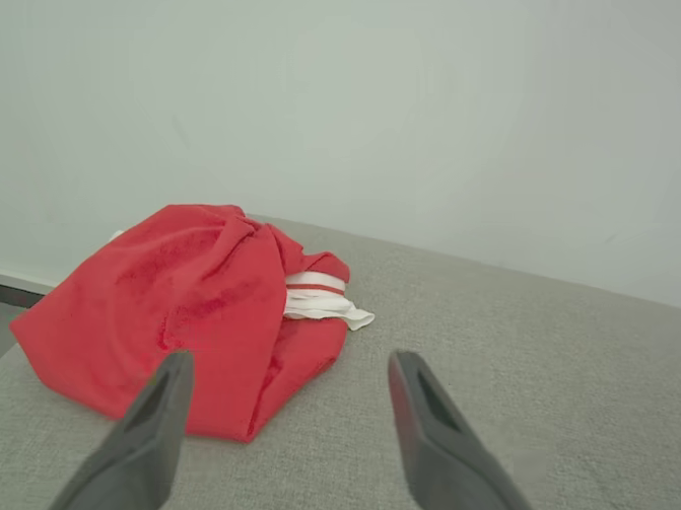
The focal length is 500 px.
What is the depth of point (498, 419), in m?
0.283
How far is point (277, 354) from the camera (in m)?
0.281
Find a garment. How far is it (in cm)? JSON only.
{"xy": [189, 307], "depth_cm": 27.4}
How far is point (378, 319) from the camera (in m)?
0.349
